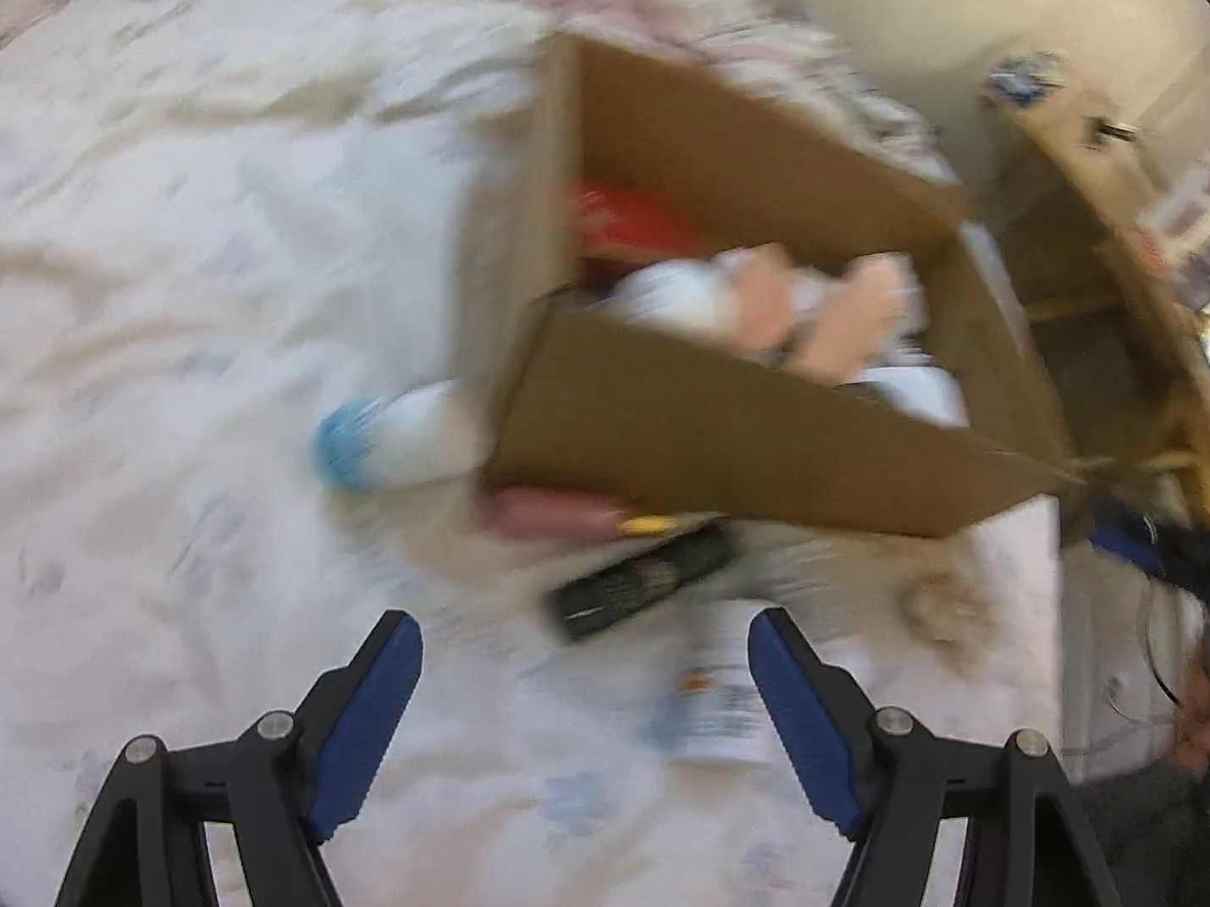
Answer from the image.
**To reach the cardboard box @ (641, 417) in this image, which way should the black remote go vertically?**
Up

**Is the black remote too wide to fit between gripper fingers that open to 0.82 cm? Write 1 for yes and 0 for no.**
1

